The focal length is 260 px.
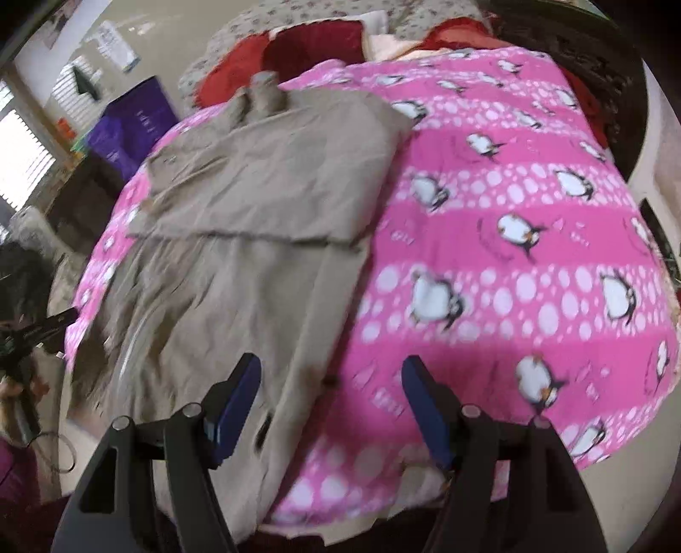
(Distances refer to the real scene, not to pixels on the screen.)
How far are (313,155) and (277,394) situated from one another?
24.1 cm

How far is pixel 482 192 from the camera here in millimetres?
230

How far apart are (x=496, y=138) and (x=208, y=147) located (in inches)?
17.18

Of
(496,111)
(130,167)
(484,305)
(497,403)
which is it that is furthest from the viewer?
(130,167)

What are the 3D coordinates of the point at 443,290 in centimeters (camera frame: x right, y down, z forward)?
(9.2, 0.0, 19.5)

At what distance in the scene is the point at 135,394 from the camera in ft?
0.659

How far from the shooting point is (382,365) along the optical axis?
180 mm

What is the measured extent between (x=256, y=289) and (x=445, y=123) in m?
0.314

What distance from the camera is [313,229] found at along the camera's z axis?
8.90 inches

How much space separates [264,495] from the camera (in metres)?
0.147

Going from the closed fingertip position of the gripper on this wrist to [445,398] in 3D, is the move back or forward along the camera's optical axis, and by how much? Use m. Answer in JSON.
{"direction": "back", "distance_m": 0.048}

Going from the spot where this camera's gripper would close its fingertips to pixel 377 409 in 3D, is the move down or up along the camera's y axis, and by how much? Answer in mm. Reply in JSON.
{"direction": "down", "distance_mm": 47}

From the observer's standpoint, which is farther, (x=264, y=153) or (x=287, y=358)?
(x=264, y=153)

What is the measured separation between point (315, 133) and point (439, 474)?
1.149 feet

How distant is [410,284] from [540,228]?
0.147 meters

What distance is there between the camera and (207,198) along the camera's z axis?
11.91 inches

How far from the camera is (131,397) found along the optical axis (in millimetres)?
202

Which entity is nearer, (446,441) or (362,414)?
(446,441)

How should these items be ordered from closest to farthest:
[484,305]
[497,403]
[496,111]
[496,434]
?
1. [496,434]
2. [497,403]
3. [484,305]
4. [496,111]

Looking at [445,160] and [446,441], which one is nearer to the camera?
[446,441]

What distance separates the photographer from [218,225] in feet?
0.901

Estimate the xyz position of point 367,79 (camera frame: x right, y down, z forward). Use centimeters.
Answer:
(7.0, -38.0, 35.3)

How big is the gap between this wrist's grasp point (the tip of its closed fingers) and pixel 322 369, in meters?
0.060

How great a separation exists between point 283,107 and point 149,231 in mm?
283

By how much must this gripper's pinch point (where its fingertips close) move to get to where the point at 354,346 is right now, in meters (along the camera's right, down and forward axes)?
(0.018, 0.006, 0.063)

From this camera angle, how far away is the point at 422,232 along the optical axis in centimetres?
22.3

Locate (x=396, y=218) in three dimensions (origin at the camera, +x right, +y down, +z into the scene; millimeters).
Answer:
(64, -68, 234)
